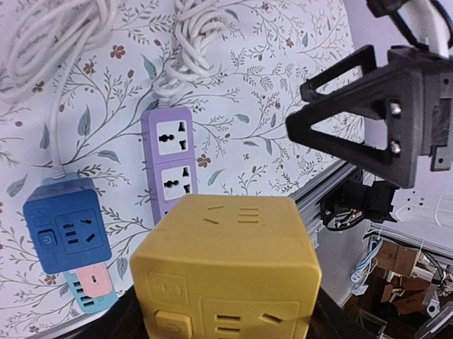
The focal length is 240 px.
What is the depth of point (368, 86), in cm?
9.7
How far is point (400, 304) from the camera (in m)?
3.107
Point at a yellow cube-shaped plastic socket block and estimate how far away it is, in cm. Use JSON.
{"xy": [227, 268], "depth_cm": 6.3}
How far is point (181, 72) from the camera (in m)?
0.244
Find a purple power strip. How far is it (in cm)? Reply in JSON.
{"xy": [167, 130], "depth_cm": 24.2}
